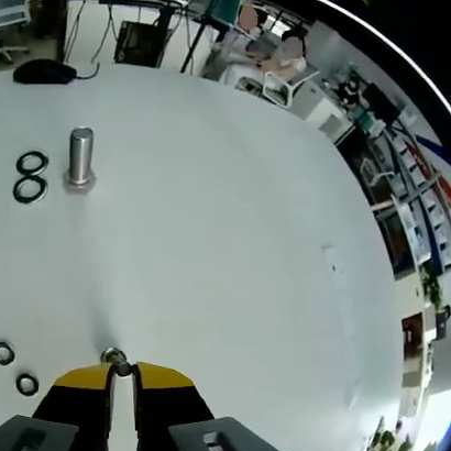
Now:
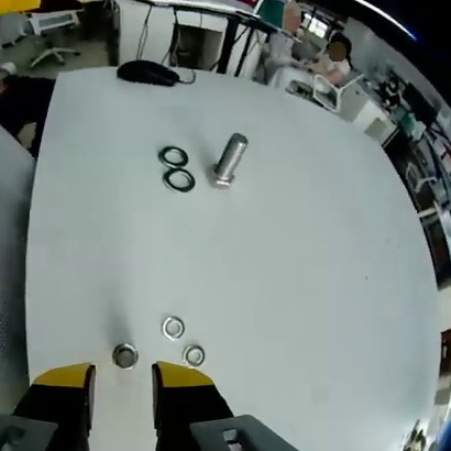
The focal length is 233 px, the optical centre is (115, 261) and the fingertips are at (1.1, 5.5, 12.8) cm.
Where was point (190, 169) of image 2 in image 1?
[45, 175]
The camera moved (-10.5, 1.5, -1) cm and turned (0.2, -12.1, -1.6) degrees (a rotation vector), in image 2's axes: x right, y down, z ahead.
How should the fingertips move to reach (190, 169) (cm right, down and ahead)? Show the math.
Match in image 1: (45, 175)
Lens distortion: too large to triangulate
Depth by eye ≈ 24.0 cm
Right of the camera ≈ 8.5 cm
Down from the camera ≈ -10.4 cm
Offset = (right, down, depth) - fingertips = (8.5, -10.4, 24.0) - (1.1, 5.5, 12.8) = (7.4, -15.9, 11.2) cm
Between the fingers? no
